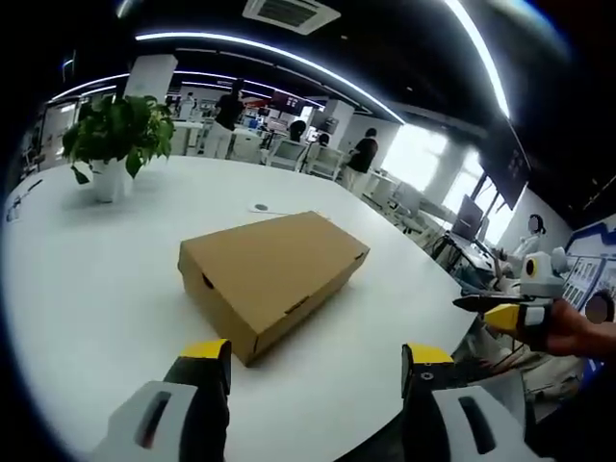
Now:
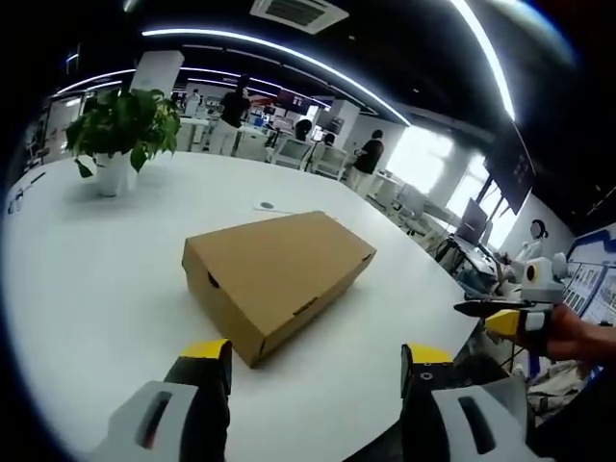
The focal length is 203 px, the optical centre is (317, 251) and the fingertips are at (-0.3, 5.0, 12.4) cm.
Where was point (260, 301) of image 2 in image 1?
[253, 301]
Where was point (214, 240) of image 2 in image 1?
[208, 242]
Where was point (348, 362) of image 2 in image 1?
[344, 360]
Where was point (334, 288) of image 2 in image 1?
[327, 286]
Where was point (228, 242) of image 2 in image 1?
[222, 244]
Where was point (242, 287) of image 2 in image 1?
[235, 288]
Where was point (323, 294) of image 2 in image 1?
[316, 292]
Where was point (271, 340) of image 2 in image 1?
[265, 338]
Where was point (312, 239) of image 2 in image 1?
[304, 239]
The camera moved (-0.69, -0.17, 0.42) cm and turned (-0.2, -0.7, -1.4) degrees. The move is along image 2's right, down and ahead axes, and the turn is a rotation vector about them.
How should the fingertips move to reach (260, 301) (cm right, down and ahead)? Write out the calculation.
In image 1: (253, 301)
Lens distortion: small
Without the rotation = (253, 301) rotated by (0.2, 0.7, 1.4) degrees = (255, 299)
Parallax in x = 255 - 260 = -5 px, too small to triangulate
Depth by eye ≈ 18.5 cm
Right of the camera ≈ -5.5 cm
Down from the camera ≈ 4.8 cm
Offset = (right, down, depth) - fingertips = (-5.5, 4.8, 18.5) - (-0.3, 5.0, 12.4) = (-5.2, -0.2, 6.1) cm
If I closed now, would that point be between the fingertips? no
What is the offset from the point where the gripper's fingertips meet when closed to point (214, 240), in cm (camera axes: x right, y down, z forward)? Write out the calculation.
In image 1: (208, 242)
Lens distortion: small
Without the rotation = (208, 242) rotated by (0.2, 0.7, 1.4) degrees = (211, 239)
Parallax in x = 211 - 214 = -3 px, too small to triangulate
Depth by eye ≈ 23.0 cm
Right of the camera ≈ -12.9 cm
Down from the camera ≈ -1.4 cm
Offset = (right, down, depth) - fingertips = (-12.9, -1.4, 23.0) - (-0.3, 5.0, 12.4) = (-12.6, -6.4, 10.6) cm
If I closed now, would that point be between the fingertips? no
